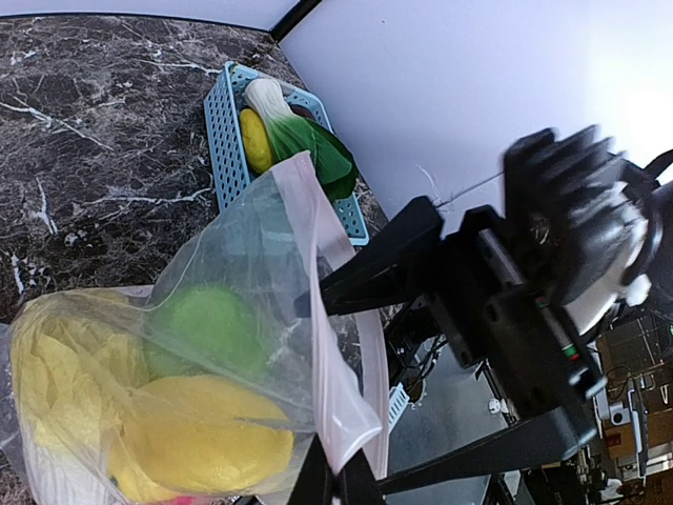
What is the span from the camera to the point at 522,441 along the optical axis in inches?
3.99

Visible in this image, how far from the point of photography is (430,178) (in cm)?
78.0

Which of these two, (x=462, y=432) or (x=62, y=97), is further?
(x=462, y=432)

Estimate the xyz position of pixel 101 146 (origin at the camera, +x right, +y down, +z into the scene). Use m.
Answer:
(-0.276, -0.130, 0.367)

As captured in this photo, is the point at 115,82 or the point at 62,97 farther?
the point at 115,82

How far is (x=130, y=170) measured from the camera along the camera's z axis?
0.389 m

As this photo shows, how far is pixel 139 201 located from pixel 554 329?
1.377 feet

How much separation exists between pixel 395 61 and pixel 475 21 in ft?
0.671

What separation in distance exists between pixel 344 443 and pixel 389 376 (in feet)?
1.779

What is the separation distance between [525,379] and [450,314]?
0.198 ft

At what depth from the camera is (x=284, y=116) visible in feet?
1.568

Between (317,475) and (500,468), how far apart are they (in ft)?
0.245

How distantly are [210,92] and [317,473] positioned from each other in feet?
1.800

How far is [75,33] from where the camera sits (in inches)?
14.83

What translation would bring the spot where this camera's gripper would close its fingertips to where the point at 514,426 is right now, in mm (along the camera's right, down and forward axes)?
(64, 7, 13)

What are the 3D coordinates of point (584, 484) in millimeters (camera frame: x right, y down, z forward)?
(2491, 2236, 2371)

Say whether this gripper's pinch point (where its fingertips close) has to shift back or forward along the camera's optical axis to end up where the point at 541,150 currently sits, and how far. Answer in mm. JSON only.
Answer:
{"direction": "back", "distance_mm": 23}

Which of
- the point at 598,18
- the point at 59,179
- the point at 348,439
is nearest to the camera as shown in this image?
the point at 348,439

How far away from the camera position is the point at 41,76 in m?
0.323

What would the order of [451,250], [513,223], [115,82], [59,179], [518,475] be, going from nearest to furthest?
[513,223], [451,250], [59,179], [115,82], [518,475]

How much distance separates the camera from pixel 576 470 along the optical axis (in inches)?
92.20

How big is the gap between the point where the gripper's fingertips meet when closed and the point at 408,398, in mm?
558

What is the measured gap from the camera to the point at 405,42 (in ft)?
2.280

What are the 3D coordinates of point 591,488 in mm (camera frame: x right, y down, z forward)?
(2750, 2444, 2483)

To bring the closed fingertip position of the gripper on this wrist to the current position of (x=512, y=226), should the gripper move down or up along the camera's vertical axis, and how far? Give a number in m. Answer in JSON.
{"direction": "up", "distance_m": 0.062}

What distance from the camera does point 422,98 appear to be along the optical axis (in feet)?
2.378

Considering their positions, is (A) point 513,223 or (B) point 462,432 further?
(B) point 462,432
